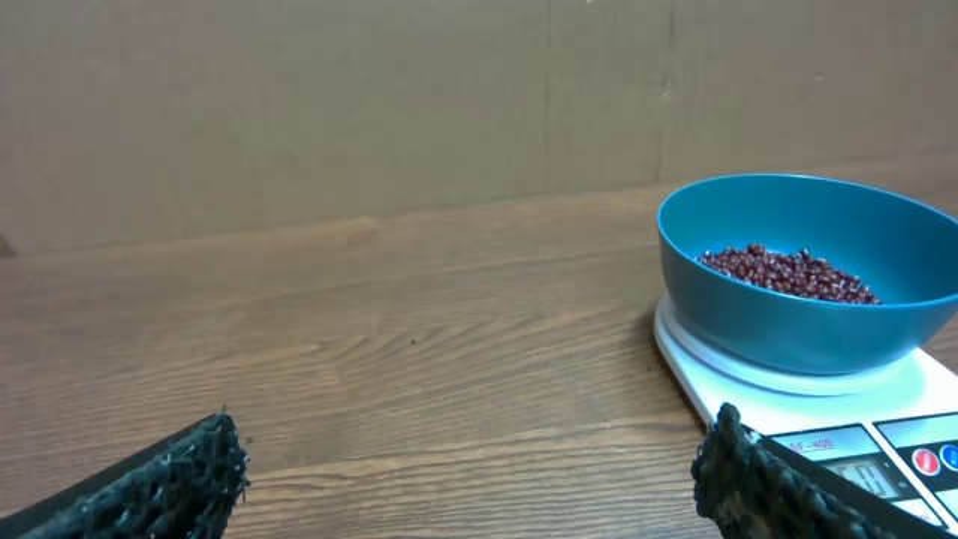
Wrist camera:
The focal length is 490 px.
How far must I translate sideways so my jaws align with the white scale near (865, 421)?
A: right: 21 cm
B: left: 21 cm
A
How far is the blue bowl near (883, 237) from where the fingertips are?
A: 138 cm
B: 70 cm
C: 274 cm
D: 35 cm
D
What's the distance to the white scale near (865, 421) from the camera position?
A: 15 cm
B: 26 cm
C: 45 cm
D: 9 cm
B
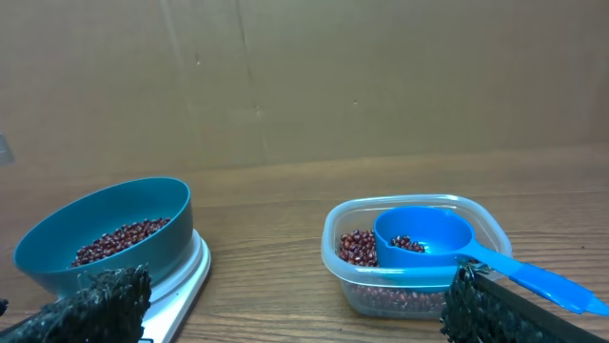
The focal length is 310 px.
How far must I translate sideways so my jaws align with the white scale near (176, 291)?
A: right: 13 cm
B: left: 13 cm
B
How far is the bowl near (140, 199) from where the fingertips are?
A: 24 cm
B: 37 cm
B
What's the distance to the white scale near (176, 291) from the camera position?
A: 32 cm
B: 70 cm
A
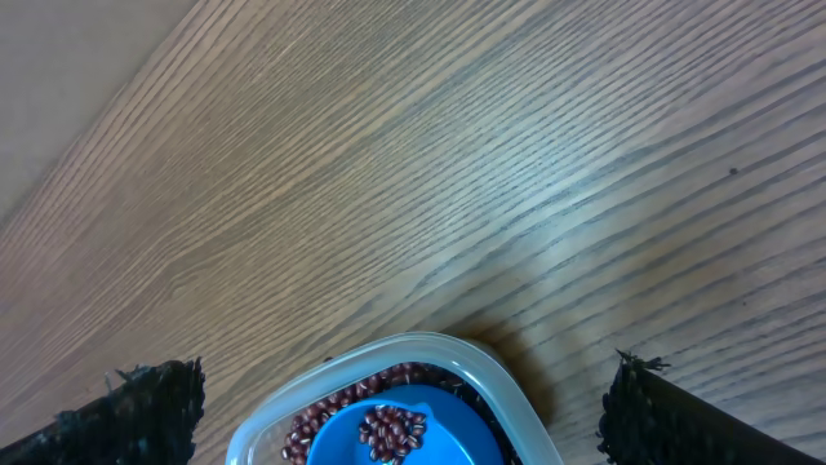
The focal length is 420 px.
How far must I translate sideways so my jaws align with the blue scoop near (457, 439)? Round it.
right: 2 cm
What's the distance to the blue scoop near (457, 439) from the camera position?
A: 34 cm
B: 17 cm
B
